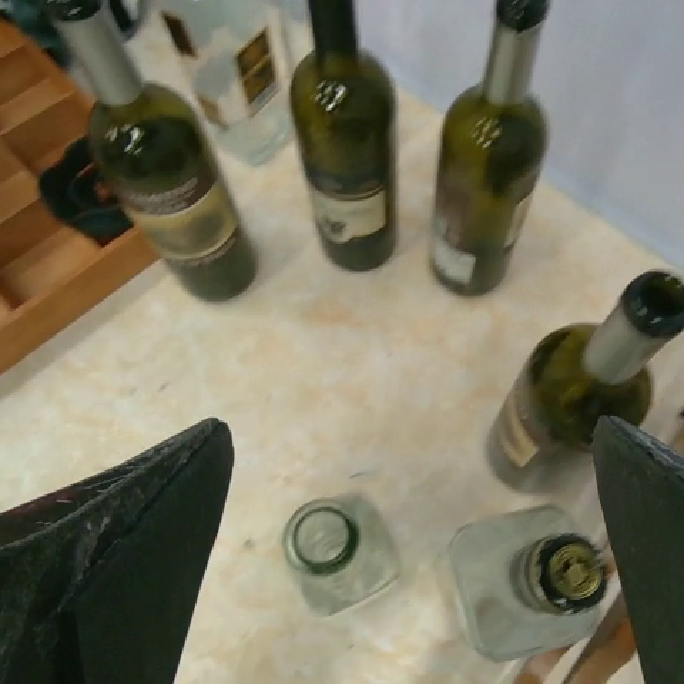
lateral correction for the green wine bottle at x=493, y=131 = right
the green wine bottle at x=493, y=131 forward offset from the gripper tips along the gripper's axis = 10.8 in
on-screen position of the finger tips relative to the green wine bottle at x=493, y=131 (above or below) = below
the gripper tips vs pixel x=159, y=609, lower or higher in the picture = higher
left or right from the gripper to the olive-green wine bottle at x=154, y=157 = left
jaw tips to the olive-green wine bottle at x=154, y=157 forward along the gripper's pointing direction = 10.2 in
